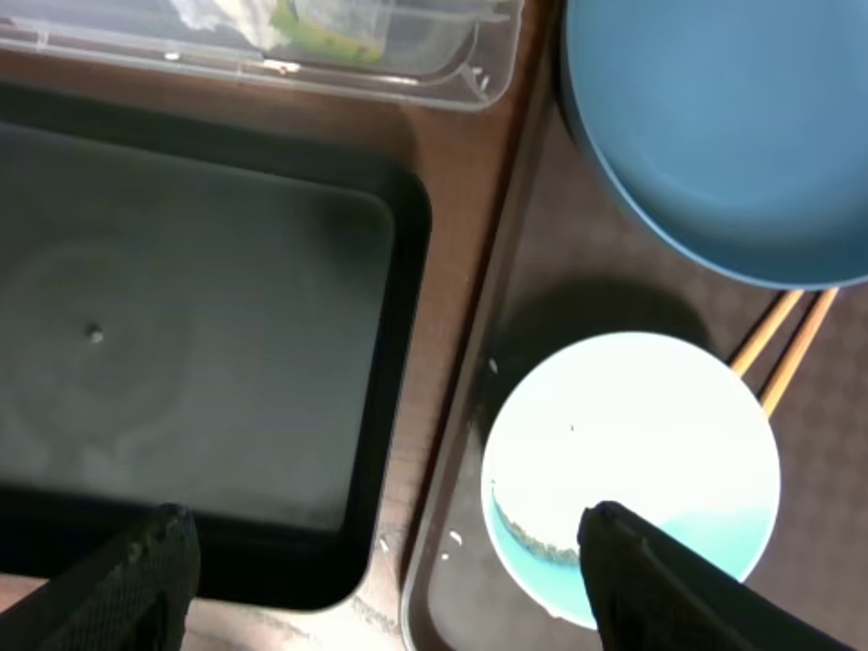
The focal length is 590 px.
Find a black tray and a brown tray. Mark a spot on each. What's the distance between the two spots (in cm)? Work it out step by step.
Black tray: pixel (113, 281), depth ≈ 26.5 cm
Brown tray: pixel (586, 279), depth ≈ 28.2 cm
Difference in the image plane ≈ 22.0 cm
Depth difference = 28.2 - 26.5 = 1.7 cm
Distance = sqrt(difference in the image plane^2 + depth difference^2) = sqrt(22.0^2 + 1.7^2) = 22.1 cm
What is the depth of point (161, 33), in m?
0.255
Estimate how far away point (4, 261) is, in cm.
26.0
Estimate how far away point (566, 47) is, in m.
0.232
